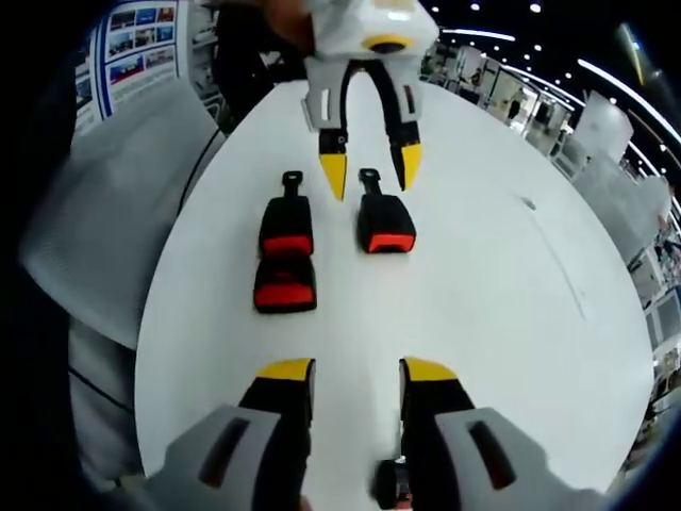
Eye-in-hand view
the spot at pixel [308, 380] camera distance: 0.087m.
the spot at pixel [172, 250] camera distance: 0.208m.
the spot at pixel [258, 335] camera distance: 0.169m.
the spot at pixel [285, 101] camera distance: 0.547m.
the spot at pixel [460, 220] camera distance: 0.275m.
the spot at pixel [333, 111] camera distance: 0.151m.
